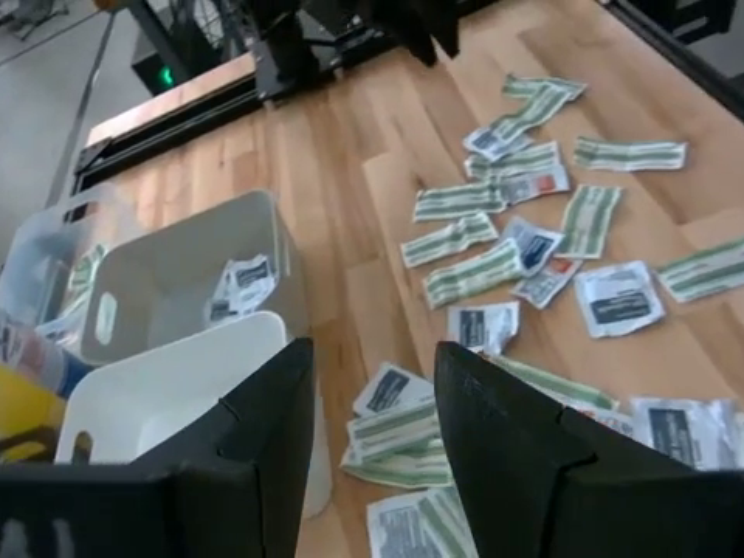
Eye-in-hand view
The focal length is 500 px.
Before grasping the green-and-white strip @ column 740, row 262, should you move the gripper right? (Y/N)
Y.

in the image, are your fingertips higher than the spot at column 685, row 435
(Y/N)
Y.

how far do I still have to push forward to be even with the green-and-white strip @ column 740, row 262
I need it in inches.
9.3

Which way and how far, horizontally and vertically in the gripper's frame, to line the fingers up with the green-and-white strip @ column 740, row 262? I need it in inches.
right 10.7 / down 2.0

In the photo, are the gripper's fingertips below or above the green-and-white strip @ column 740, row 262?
Below.

